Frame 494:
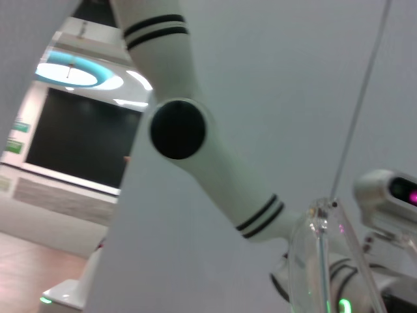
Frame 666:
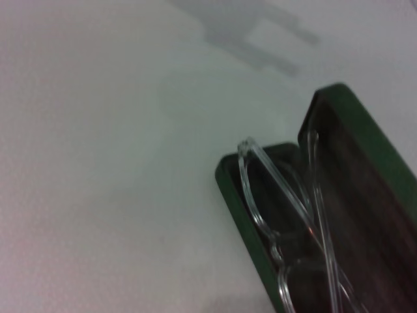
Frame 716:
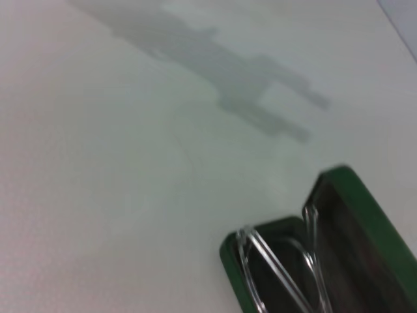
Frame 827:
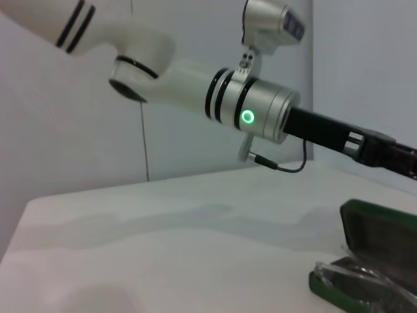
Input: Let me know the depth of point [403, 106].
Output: 25.9 inches
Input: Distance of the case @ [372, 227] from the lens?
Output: 14.5 inches
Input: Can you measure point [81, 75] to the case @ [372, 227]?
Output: 23.3 inches
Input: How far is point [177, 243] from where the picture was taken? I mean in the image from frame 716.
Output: 9.9 inches
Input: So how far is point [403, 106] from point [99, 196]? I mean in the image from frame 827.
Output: 21.7 inches
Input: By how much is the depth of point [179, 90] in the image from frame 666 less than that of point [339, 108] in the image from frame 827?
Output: 20.0 inches
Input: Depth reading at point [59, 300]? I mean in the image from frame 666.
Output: 7.5 inches
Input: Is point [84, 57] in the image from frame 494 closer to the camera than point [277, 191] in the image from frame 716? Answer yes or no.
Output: no
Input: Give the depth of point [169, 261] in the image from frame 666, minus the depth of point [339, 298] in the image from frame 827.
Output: -4.9 inches
